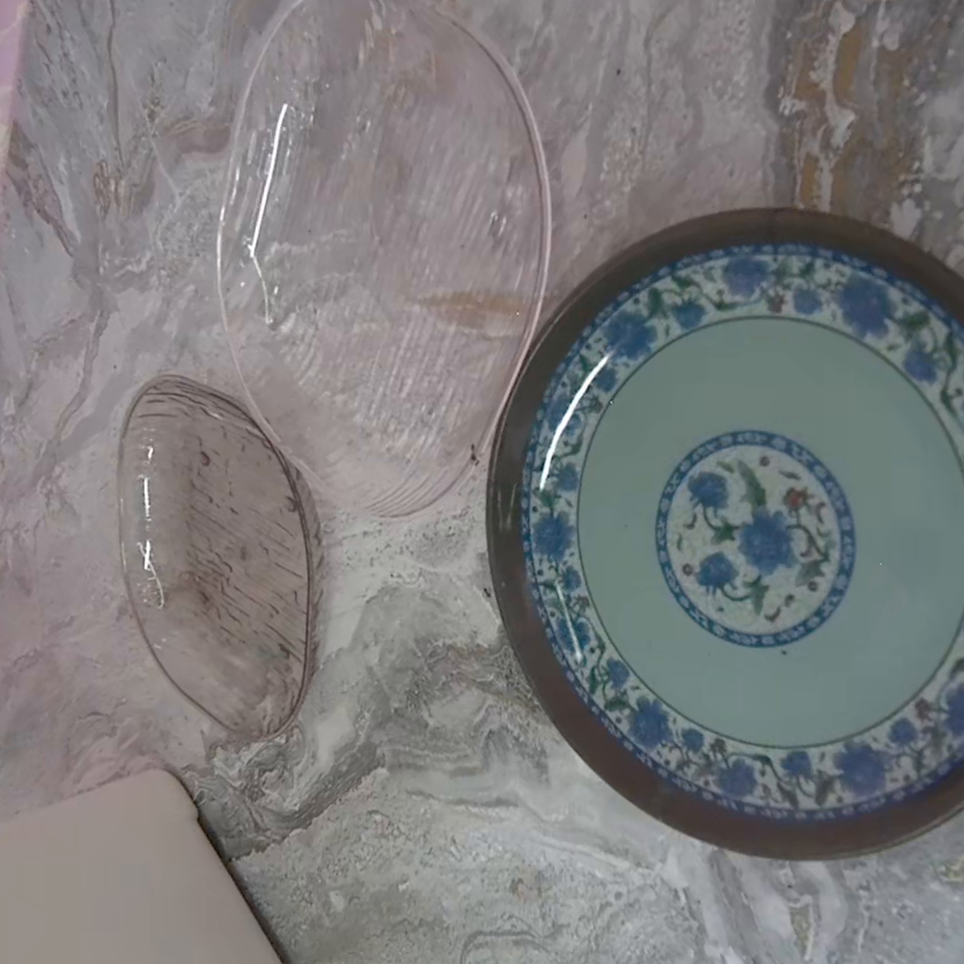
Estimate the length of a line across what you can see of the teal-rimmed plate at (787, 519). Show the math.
Physical size ~ 14.7 cm
Edge pixels: (787, 211), (787, 856)
Apparent size = 856 - 211 = 645 px
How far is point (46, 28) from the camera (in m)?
0.37
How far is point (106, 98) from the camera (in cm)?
35.0
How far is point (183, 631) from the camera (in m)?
0.40
